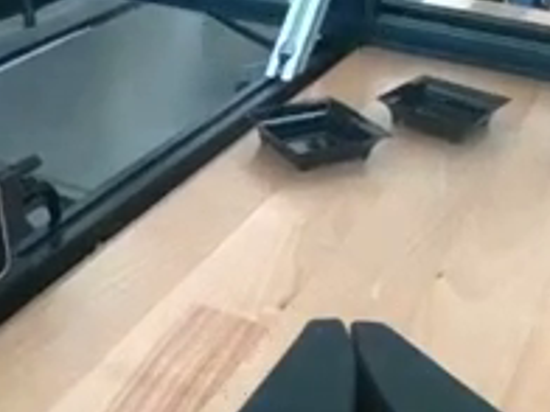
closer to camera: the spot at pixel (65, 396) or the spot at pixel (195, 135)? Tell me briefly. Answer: The spot at pixel (65, 396) is in front.
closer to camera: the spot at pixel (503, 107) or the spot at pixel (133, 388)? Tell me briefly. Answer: The spot at pixel (133, 388) is in front.
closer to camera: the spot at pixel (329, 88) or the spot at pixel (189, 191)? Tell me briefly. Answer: The spot at pixel (189, 191) is in front.
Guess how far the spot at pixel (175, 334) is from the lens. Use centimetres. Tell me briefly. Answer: Depth: 35.0 centimetres.
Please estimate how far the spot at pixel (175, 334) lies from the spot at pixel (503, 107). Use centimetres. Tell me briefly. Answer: approx 32.3 centimetres
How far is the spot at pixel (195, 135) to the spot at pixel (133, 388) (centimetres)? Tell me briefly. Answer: I get 21.4 centimetres.
